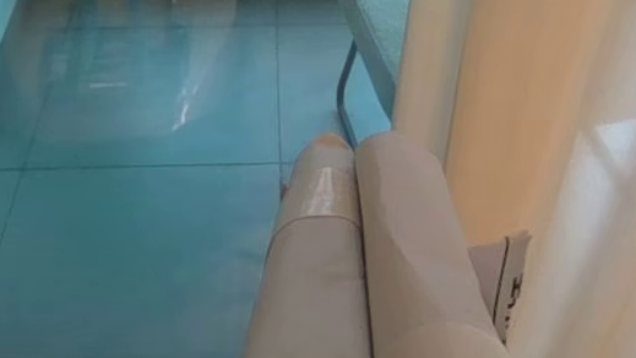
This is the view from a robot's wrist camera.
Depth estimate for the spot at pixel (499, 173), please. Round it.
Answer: 65 centimetres
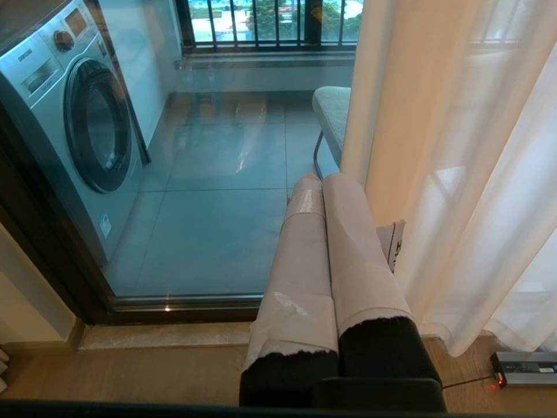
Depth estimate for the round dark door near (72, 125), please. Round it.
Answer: 82 centimetres
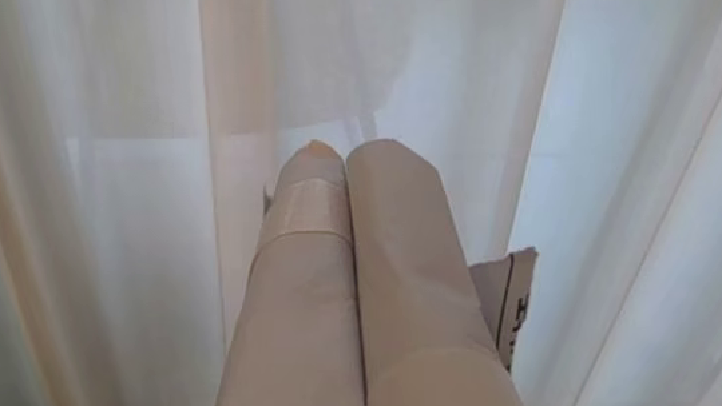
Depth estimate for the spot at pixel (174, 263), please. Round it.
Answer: 86 centimetres
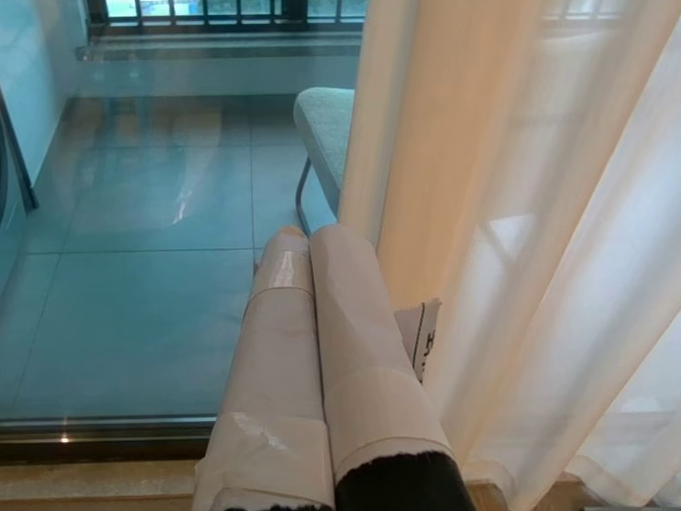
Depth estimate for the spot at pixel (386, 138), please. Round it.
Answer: 58 centimetres
